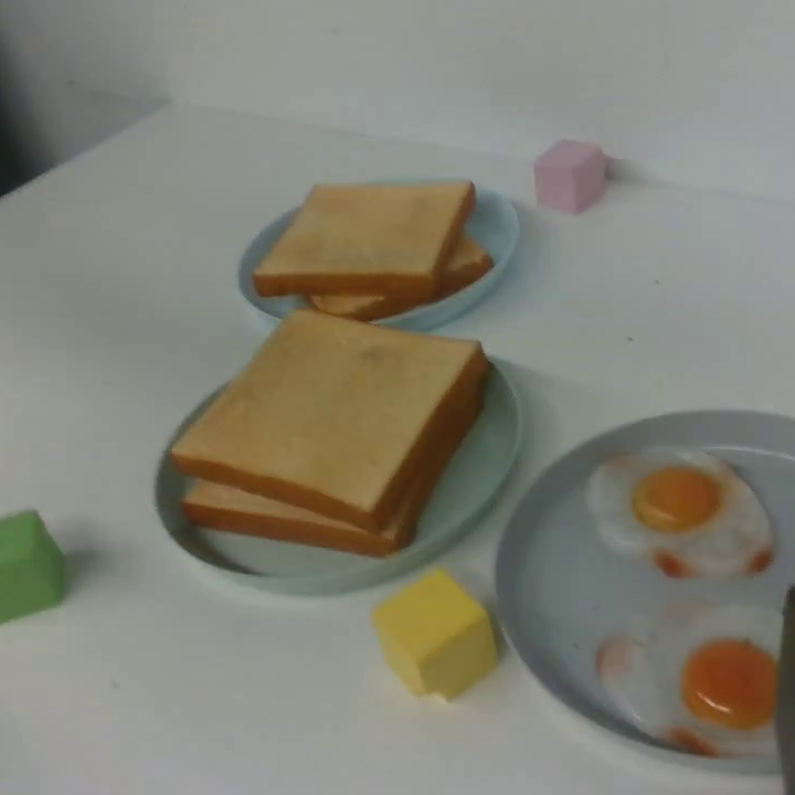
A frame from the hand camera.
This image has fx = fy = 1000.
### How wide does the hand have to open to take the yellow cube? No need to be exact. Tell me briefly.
About 0.04 meters across.

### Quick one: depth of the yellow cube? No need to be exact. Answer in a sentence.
It's about 0.39 meters away.

